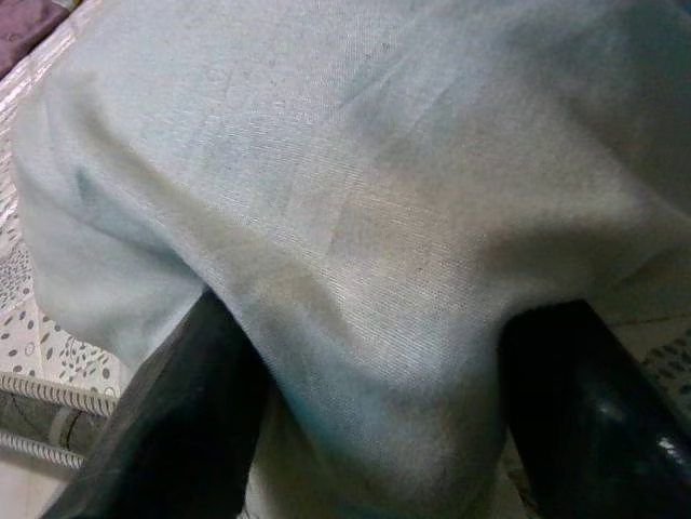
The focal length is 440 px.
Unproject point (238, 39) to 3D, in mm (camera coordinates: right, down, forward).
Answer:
(-22, -44, 90)

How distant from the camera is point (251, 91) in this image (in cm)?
8.4

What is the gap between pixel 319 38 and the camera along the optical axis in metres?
0.08

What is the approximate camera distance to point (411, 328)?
0.209 feet

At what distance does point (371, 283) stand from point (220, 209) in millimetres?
32

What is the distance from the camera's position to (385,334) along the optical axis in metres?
0.06

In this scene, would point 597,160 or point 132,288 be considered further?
point 132,288

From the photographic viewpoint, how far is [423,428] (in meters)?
0.06

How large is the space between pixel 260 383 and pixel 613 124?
0.224 feet

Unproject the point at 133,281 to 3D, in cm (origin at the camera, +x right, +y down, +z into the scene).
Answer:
(-5.0, 0.6, 10.5)

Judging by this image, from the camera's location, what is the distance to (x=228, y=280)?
0.07m

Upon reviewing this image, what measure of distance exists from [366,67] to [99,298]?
9.2 cm

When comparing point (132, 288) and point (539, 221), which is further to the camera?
point (132, 288)

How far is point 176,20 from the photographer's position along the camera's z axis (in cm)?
10.3

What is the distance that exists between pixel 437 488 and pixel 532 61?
0.215 feet

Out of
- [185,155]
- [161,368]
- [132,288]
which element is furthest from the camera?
[132,288]

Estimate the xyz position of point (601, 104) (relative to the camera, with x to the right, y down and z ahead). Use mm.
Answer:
(39, -23, 67)

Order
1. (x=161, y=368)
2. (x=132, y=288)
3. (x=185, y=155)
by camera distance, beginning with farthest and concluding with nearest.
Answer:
(x=132, y=288) → (x=185, y=155) → (x=161, y=368)

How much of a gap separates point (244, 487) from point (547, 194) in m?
0.07

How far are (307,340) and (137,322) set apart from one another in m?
0.06

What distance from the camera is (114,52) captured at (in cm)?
11.2

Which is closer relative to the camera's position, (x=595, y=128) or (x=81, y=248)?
(x=595, y=128)

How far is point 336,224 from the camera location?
0.07m
